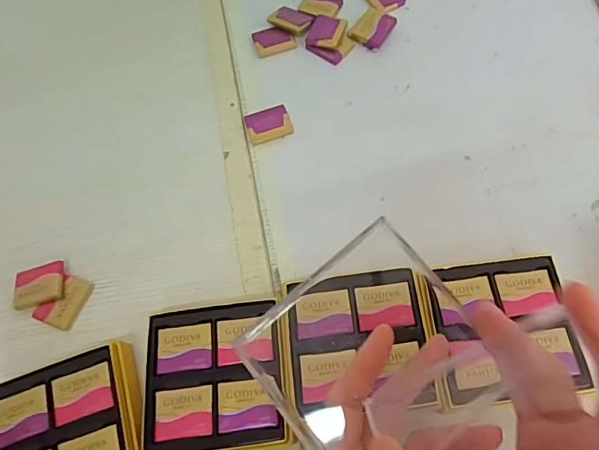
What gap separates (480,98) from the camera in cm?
41.1

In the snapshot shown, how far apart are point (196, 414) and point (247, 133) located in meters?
0.239

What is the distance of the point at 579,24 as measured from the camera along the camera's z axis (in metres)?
0.431

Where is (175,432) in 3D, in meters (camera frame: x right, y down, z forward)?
(-0.080, 0.135, 0.301)

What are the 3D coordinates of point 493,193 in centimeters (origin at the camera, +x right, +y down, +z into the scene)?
(16.4, -2.7, 37.1)

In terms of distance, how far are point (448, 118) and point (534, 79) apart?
93mm

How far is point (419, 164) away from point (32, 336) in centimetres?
34.2

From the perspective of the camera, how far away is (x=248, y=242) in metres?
0.377

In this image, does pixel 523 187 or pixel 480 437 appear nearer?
pixel 480 437

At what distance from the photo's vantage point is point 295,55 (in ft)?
1.475

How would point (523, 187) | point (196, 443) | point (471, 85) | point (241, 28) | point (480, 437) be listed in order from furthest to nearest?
point (241, 28) > point (471, 85) > point (523, 187) > point (196, 443) > point (480, 437)

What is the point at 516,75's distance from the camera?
1.360 feet

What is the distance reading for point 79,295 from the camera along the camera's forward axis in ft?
1.226

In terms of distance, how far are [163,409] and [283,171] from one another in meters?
0.209

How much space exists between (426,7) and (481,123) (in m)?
0.154

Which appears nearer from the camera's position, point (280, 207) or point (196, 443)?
point (196, 443)

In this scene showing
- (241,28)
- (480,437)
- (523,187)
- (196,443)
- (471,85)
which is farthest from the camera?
(241,28)

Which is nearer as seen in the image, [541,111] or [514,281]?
[514,281]

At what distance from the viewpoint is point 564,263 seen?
334 millimetres

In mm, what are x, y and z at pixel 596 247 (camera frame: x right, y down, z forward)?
(233, 18, 339)

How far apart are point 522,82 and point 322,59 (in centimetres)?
19.2

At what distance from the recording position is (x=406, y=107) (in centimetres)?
41.5

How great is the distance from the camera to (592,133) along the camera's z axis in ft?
1.237
